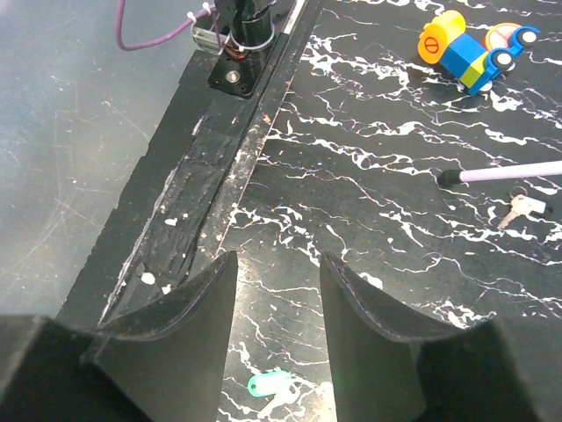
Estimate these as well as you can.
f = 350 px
The left/right gap between the gripper fingers and the small screw measures 7.0 centimeters to the left.
The left/right gap between the gripper fingers and the key at (287, 396) measures 0.8 centimeters to the right.
The left/right gap between the gripper fingers and the colourful toy at (445, 44) measures 21.7 centimeters to the right.
